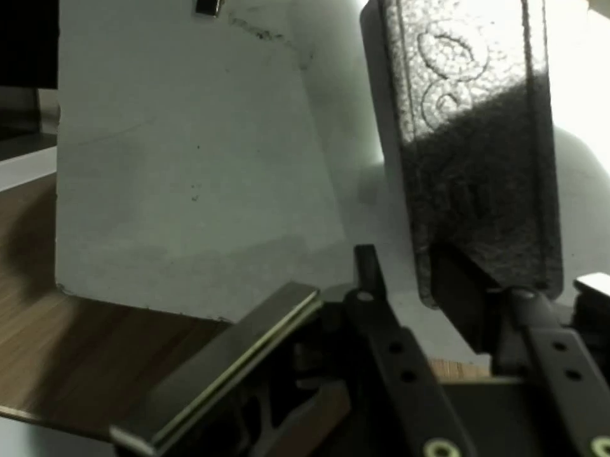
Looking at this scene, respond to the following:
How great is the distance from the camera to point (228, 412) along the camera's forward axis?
3.46 inches

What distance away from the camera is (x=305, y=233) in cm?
20.4

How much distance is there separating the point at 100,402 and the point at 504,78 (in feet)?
1.270

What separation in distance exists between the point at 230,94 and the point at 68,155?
3.48 inches

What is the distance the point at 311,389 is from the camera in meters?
0.124

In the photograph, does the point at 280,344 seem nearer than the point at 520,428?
No

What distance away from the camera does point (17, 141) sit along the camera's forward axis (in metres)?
1.169

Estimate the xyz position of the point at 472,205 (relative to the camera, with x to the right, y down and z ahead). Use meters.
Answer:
(0.054, -0.007, 0.148)

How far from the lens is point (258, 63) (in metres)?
0.197

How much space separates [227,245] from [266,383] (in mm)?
114

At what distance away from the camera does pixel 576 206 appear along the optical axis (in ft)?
0.579

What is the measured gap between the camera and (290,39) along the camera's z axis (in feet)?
0.627

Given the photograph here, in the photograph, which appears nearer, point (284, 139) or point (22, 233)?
point (284, 139)

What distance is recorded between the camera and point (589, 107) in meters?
0.169

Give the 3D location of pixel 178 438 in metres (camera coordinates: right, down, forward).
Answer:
(-0.021, 0.035, 0.080)

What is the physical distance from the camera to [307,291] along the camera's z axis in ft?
0.419

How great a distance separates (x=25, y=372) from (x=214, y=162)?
0.323 metres

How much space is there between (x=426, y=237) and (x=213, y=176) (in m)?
0.103

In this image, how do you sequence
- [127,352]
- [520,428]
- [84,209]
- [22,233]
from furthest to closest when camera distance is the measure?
1. [22,233]
2. [127,352]
3. [84,209]
4. [520,428]

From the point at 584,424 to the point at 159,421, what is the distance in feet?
0.232

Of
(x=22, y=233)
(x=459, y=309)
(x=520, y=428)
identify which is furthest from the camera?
(x=22, y=233)

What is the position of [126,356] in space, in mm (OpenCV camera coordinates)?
(-166, 120, 446)

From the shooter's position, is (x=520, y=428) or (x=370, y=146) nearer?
(x=520, y=428)
